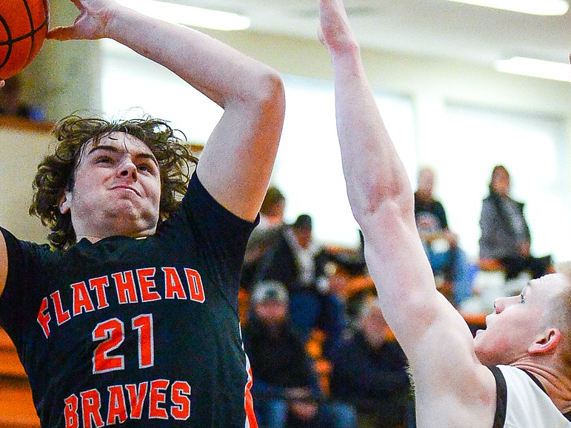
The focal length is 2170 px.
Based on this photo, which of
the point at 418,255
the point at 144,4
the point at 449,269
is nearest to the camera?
the point at 418,255

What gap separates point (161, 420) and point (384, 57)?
23527mm

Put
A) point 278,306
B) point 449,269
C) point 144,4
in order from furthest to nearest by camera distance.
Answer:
point 144,4 > point 449,269 > point 278,306

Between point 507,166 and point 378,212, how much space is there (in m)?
24.1

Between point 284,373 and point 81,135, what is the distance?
29.3 feet

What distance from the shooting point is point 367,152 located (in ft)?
15.2

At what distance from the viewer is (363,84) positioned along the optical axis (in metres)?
4.75

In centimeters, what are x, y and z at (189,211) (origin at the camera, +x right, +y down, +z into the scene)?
(-22, -1, 494)

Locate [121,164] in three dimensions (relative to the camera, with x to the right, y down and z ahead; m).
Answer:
(-0.39, -0.12, 5.15)

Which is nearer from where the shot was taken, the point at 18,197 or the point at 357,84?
the point at 357,84

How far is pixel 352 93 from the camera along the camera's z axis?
4696 millimetres

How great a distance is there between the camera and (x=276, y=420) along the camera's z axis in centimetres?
1320

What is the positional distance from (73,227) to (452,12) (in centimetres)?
1986

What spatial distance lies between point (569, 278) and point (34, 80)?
16.4 meters

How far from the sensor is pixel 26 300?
4.75 m

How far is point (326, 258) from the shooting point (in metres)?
17.7

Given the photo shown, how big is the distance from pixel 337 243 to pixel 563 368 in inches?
841

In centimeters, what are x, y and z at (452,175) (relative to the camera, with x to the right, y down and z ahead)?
(215, -50, 2791)

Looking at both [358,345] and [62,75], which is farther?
[62,75]

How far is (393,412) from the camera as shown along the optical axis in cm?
1325

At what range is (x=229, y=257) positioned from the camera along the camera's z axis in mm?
4929

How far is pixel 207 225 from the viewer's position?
4886 millimetres

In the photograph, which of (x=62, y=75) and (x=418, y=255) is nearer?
(x=418, y=255)
